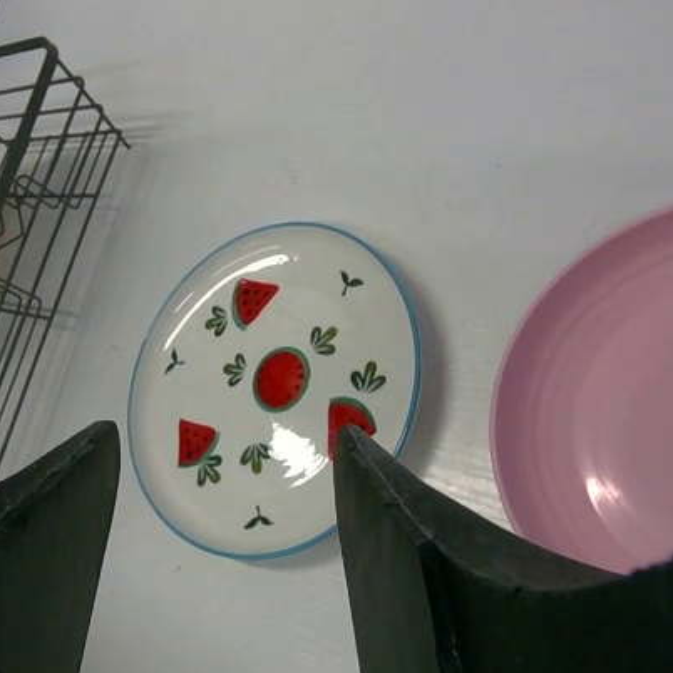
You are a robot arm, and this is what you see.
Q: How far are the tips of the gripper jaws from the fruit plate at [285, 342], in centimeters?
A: 26
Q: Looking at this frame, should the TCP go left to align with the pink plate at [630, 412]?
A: No.
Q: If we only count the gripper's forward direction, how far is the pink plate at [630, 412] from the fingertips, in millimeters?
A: 86
